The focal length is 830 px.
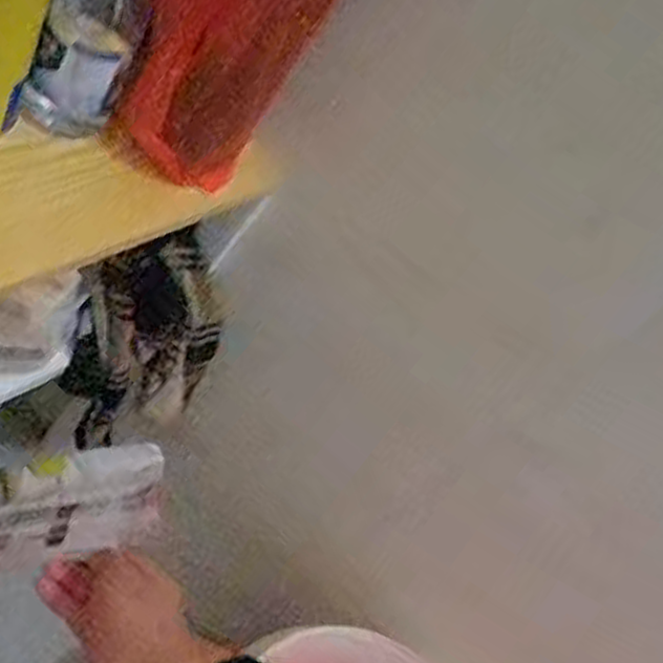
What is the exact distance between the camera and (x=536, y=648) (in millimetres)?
808

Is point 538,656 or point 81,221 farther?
point 538,656

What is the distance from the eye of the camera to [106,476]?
0.636 metres

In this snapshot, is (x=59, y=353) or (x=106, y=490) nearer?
(x=106, y=490)

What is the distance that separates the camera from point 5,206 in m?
0.573

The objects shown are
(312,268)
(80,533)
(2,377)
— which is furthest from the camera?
(312,268)

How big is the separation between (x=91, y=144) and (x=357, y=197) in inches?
8.53

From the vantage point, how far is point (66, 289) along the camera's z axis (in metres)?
0.699

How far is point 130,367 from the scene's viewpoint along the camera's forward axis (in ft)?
2.525

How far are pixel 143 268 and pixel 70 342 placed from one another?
9.4 cm

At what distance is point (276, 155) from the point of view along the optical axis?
70.4 centimetres

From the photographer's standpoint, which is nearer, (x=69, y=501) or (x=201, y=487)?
(x=69, y=501)

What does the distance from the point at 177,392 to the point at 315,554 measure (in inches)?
8.86

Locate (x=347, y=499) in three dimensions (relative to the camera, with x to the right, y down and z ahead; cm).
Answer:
(1.5, 16.4, 81.8)

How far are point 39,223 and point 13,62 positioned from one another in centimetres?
11.3

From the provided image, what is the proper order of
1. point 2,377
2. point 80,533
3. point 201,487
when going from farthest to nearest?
point 201,487, point 2,377, point 80,533

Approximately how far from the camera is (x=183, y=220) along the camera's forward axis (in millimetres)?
682

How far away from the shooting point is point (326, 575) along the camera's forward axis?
0.870 meters

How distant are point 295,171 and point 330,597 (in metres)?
0.451

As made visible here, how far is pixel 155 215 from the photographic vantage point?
668 mm

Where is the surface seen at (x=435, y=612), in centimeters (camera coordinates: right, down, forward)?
(10.1, 27.7, 83.7)

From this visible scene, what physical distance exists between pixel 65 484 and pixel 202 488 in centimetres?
24.5

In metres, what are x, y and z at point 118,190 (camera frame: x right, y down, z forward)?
(-0.170, -0.112, 0.644)
